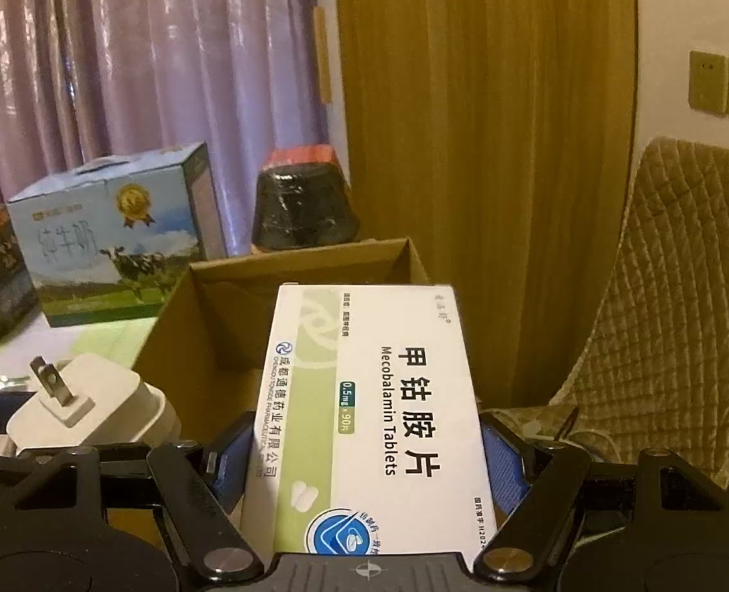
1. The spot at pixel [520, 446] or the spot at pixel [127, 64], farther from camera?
spot at pixel [127, 64]
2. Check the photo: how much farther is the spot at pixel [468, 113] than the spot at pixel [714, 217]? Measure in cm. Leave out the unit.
18.3
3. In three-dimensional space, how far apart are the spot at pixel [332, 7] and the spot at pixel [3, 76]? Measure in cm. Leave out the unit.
133.9
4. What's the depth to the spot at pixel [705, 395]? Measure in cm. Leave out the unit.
50.2
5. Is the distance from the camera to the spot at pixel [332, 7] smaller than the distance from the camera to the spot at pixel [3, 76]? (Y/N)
Y.
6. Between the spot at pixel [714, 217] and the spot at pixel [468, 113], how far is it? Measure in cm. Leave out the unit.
38.8
